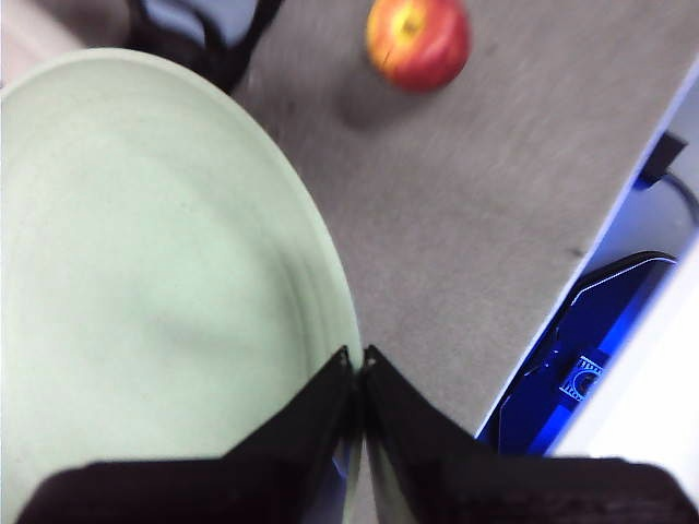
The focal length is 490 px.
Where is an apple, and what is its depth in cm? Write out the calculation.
Position in the image: (418, 38)
Edges: (367, 45), (471, 45)
Size in the image = 471 − 367 = 104 px
Real size ≈ 7.1 cm
Depth = focal length × real size ÷ size in the image = 490 × 7.1 ÷ 104 = 33.5 cm
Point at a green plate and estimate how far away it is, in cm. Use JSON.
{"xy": [176, 294], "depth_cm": 17.2}
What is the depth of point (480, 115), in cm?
37.8
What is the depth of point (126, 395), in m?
0.18
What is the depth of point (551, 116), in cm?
36.2
